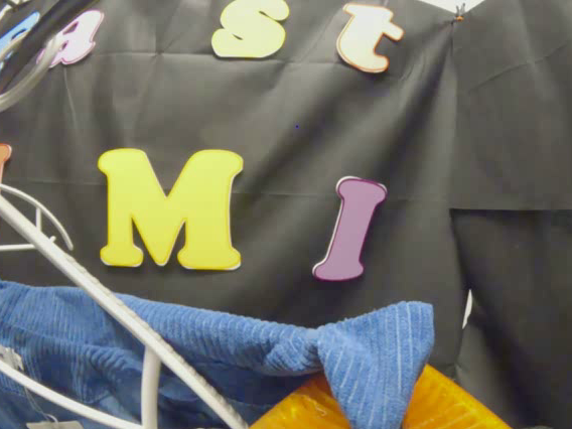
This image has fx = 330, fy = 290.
A string stretched from the spot at pixel (514,86) to the spot at pixel (306,360) would measure 0.769 m.
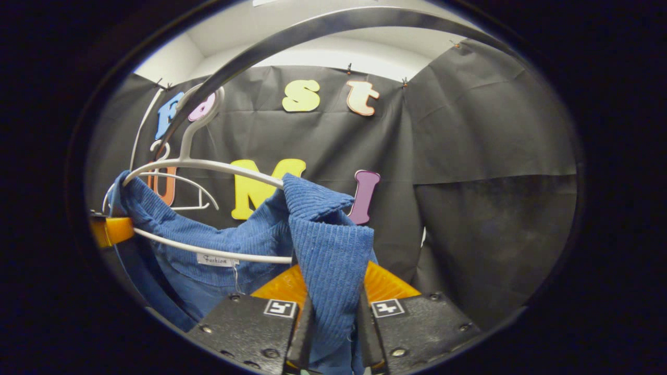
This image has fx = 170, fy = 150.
A string stretched from the spot at pixel (319,117) to the spot at pixel (210,220) would measure 0.711 m.
